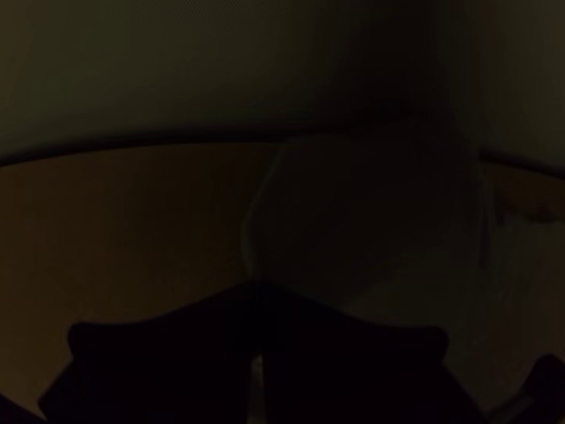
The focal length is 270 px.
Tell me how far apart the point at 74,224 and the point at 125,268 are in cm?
4.5

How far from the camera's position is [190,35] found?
0.104 metres

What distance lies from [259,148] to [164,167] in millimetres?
58

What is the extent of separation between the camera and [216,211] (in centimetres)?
14.2

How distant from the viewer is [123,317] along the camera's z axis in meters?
0.113

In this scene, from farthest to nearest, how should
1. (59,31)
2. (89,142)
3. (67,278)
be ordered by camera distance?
(89,142) > (67,278) > (59,31)

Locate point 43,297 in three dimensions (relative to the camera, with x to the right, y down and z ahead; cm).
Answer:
(-13.5, 5.0, 10.4)

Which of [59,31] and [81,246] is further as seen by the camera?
[81,246]

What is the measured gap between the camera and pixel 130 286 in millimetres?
119

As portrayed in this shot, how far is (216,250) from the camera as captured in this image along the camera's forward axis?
0.134m

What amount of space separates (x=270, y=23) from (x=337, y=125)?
0.085m

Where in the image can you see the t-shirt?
(385, 228)

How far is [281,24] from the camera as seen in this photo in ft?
0.351

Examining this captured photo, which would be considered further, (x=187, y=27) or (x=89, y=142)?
(x=89, y=142)

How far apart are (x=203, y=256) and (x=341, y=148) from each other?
0.092 metres

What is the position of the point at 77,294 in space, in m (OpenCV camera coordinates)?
(-0.109, 0.045, 0.110)

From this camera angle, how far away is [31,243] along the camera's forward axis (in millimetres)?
112

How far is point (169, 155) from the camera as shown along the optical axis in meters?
0.150
